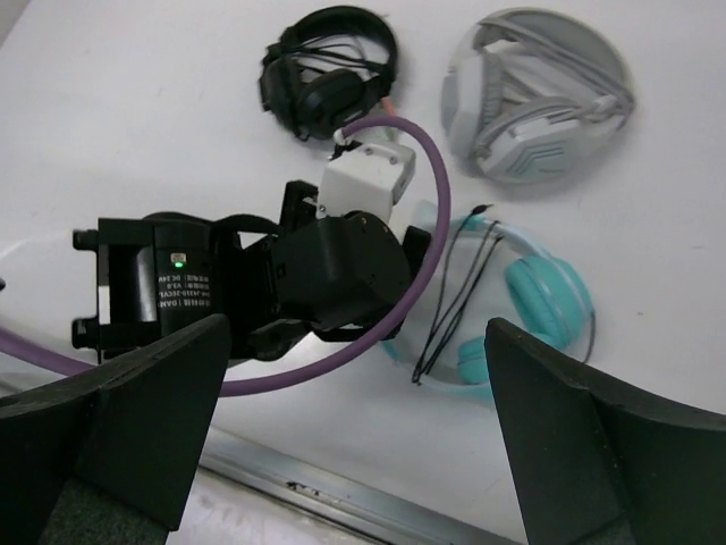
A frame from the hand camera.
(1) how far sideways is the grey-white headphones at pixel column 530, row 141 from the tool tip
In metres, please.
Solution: With respect to the gripper tips, the lateral displacement of the grey-white headphones at pixel column 530, row 141 is 0.147 metres right.
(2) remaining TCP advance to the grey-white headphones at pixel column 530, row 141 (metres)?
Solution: Moving straight along its axis, the tool tip reaches the level of the grey-white headphones at pixel column 530, row 141 after 0.269 metres.
